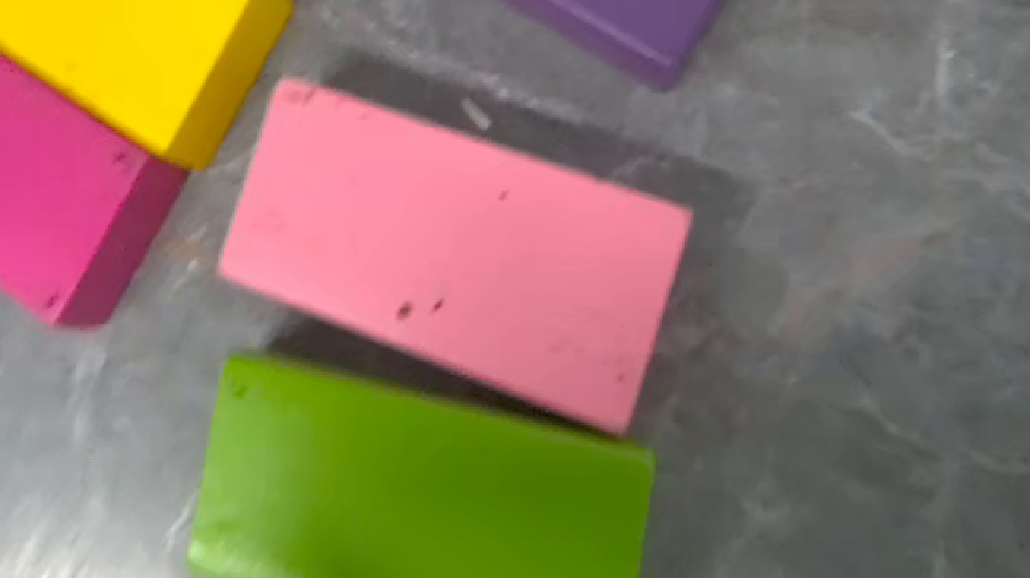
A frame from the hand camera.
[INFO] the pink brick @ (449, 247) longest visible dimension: 0.060 m
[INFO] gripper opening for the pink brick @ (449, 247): 0.029 m
